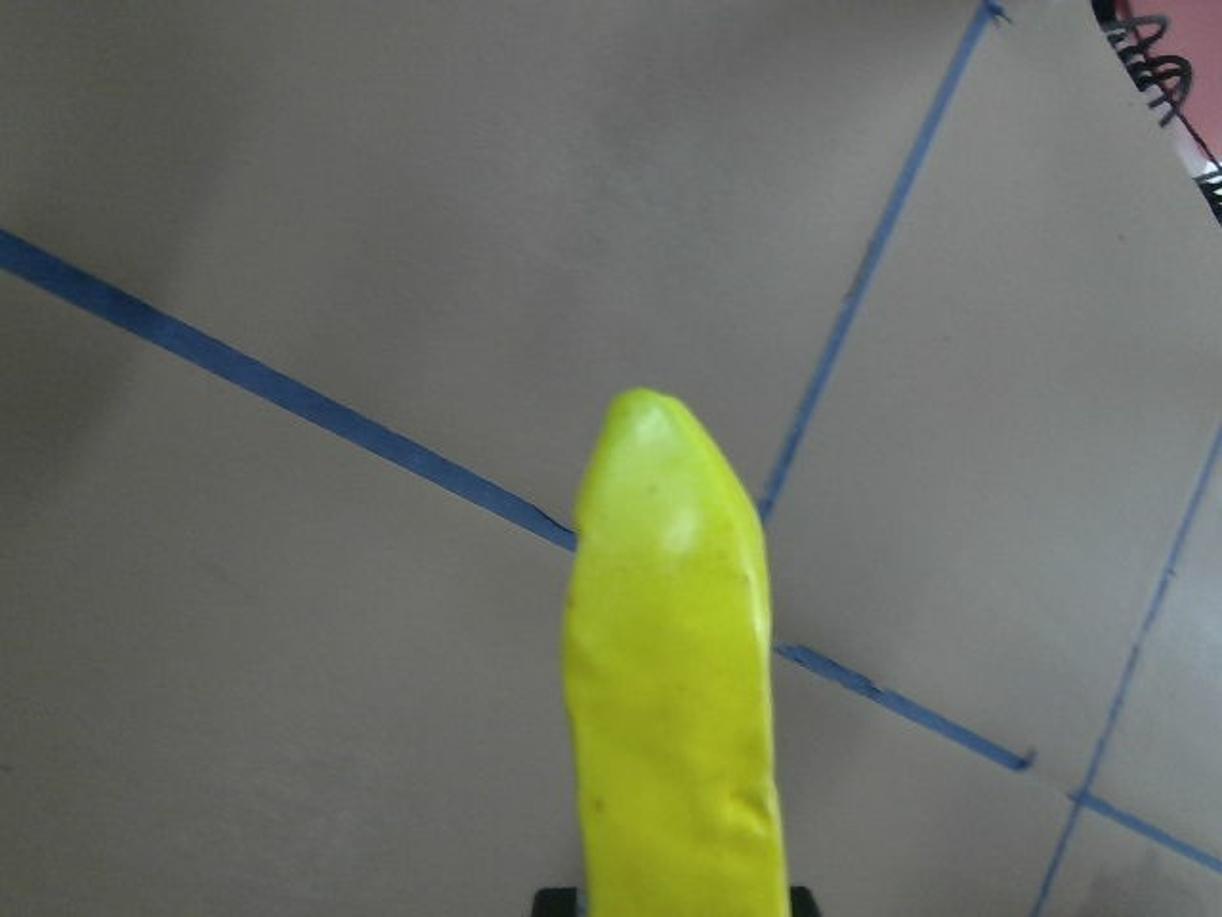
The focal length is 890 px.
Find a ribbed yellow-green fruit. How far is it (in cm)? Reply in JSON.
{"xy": [669, 619], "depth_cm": 14.2}
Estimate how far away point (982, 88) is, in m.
0.463
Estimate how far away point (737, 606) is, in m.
0.142
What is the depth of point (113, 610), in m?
0.278
